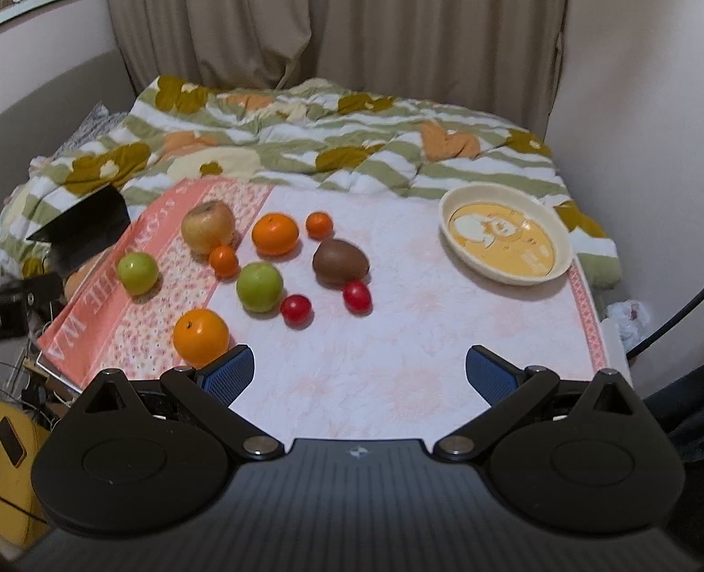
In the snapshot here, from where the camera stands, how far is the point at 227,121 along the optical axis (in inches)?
39.47

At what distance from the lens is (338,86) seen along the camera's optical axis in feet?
4.28

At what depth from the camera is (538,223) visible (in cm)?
44.9

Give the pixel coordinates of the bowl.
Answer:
(563, 266)

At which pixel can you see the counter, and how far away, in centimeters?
(397, 352), 33.0 centimeters

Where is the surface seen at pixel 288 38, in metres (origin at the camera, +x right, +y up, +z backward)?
(-0.270, 1.015, -1.088)

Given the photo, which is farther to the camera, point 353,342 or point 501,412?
point 353,342

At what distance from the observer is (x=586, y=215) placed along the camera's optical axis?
94.5 centimetres

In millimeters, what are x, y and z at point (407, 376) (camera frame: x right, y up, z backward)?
(53, -88, -313)

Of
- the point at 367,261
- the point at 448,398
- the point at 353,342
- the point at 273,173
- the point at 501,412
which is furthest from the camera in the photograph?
the point at 273,173

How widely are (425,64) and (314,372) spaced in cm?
144.5

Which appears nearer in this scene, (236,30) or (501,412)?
(501,412)

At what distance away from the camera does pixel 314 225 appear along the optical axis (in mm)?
418

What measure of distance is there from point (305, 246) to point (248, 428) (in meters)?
0.37

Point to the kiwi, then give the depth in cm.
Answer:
(340, 262), 36.2 cm

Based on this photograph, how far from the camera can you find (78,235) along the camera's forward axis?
0.71 metres

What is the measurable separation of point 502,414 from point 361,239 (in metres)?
0.38

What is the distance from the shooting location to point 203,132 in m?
0.95

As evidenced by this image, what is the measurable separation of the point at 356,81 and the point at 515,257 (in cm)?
133.5

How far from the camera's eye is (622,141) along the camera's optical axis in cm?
69.4
